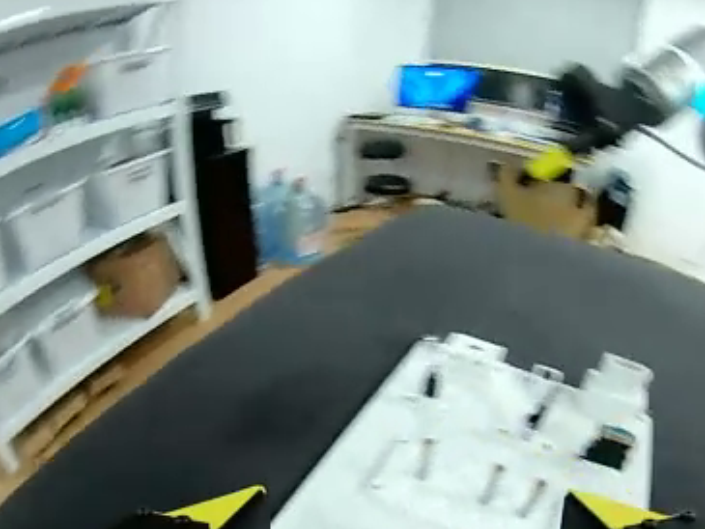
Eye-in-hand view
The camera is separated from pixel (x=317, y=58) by 241 centimetres.
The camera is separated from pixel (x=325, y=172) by 282 centimetres.
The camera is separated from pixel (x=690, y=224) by 217 centimetres.
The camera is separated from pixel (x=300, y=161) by 259 centimetres.
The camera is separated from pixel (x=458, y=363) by 37 centimetres.
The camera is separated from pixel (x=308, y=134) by 257 centimetres.
